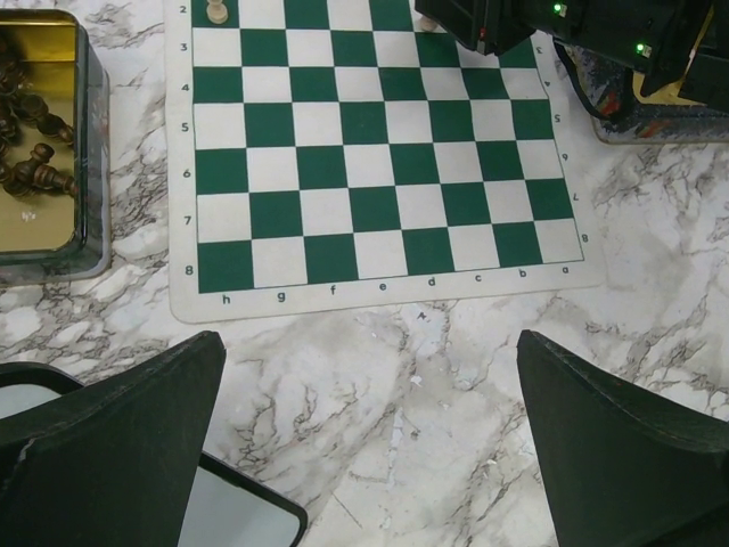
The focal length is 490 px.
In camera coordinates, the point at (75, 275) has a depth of 33.1 centimetres.
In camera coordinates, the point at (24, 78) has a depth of 36.7 centimetres.
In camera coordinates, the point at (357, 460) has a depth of 32.9 centimetres.
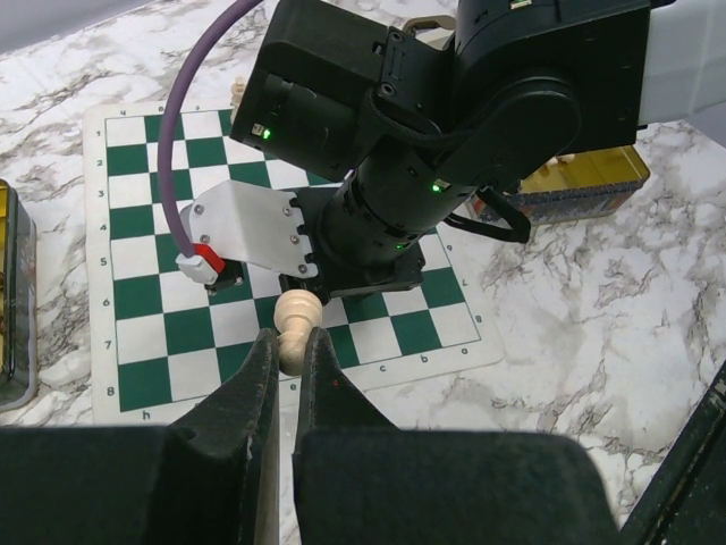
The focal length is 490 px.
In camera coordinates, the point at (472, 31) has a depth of 19.1 centimetres.
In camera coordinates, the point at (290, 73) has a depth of 20.6 centimetres.
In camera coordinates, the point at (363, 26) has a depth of 21.9 centimetres.
